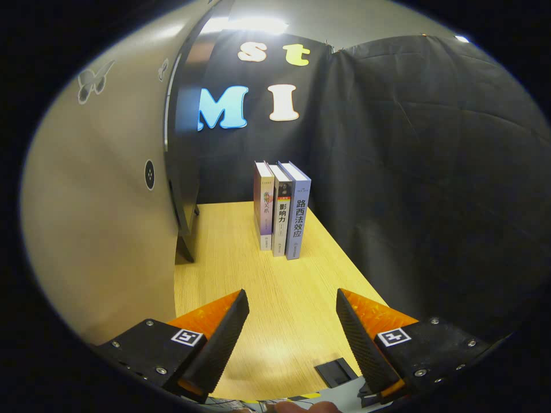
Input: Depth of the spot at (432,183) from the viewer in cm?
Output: approximately 52.3 cm
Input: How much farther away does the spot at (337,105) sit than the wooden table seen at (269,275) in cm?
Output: approximately 50.6 cm
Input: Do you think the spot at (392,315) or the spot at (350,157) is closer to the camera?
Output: the spot at (392,315)
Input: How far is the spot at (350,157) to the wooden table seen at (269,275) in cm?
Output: approximately 79.6 cm
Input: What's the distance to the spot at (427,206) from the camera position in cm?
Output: approximately 54.9 cm
